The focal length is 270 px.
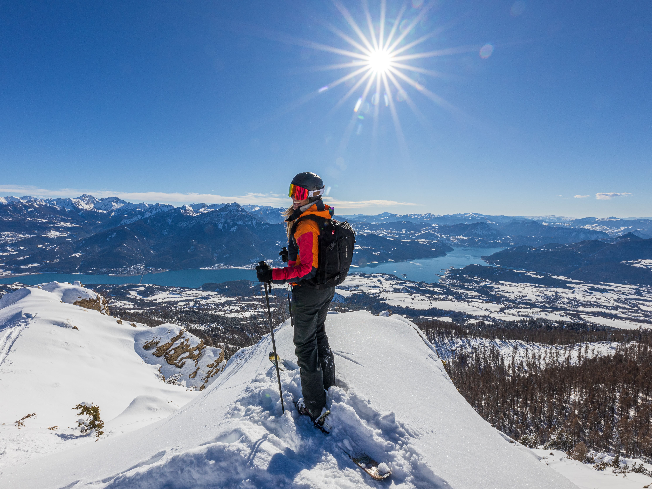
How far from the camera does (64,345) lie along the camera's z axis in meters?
24.2

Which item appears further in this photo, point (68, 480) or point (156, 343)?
point (156, 343)

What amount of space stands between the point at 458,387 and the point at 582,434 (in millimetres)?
25698

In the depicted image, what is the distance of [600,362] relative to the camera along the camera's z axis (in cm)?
7506

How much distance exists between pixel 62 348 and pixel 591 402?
8720 centimetres

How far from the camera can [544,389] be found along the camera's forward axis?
61.3 metres

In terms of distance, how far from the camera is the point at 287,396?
15.2 ft

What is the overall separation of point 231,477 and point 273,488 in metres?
0.48

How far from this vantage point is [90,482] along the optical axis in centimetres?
339

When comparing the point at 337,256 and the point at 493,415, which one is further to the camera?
the point at 493,415

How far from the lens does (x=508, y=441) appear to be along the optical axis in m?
7.14

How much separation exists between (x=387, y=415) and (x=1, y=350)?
30077 millimetres

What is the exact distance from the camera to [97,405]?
14741mm

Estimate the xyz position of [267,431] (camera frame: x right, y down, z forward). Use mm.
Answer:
(-861, 2685, 3796)

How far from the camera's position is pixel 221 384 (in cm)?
851

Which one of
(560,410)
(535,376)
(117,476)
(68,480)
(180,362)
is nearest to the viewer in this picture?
(117,476)

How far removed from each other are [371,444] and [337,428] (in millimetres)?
527

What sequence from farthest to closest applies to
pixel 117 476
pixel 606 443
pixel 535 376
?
pixel 535 376 > pixel 606 443 > pixel 117 476

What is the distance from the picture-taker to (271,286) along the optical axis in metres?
4.64

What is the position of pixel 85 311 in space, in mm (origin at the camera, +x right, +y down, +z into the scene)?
(-34180, 9510, 36789)

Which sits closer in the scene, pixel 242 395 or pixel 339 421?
pixel 339 421

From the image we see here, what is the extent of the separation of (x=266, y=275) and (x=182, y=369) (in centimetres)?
4165

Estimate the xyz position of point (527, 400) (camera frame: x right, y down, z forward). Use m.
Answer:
(43.71, 34.24, 59.31)
